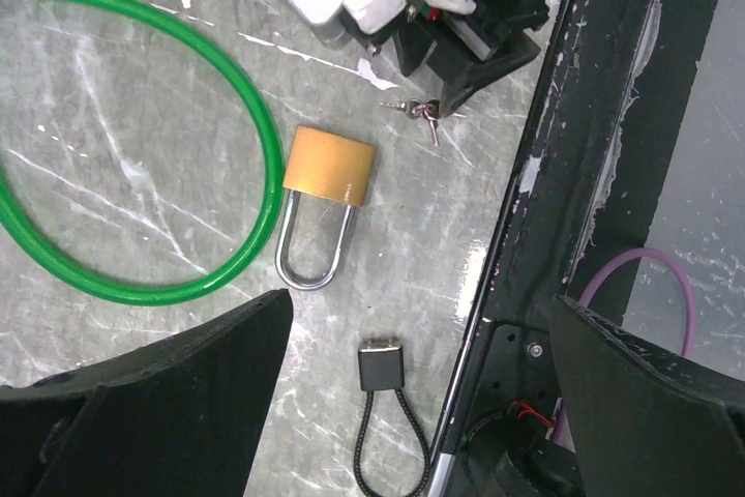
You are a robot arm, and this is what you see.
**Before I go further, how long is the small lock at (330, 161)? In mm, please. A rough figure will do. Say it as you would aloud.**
one hundred fourteen millimetres

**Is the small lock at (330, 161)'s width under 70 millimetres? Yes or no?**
yes

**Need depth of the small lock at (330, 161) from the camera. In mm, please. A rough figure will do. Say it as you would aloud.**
three hundred eleven millimetres

